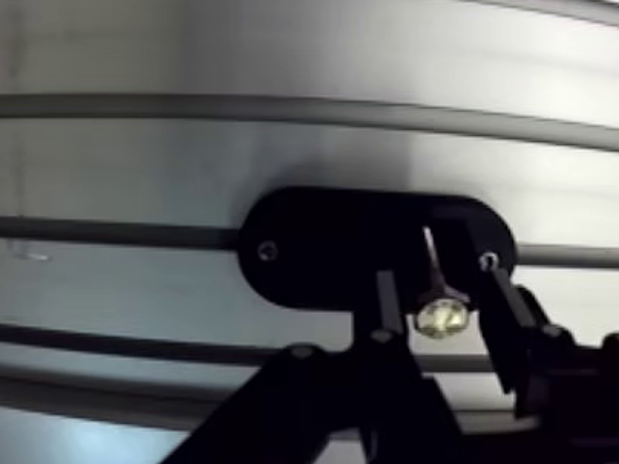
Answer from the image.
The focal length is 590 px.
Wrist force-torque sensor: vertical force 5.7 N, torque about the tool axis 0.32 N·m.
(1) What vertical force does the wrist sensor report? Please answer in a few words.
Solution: 5.7 N
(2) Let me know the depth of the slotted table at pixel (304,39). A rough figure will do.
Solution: 20 cm
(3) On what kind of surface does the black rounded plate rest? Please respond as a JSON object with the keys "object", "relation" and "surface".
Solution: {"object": "black rounded plate", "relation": "on", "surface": "grooved metallic surface"}
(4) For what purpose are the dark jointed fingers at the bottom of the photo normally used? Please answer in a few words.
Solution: Gripping and holding objects
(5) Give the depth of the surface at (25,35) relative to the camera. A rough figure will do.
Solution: 20 cm
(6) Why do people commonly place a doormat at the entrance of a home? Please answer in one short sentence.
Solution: It allows people to wipe dirt and moisture from their shoes before entering.
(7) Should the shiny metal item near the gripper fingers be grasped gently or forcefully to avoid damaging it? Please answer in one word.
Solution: Gently
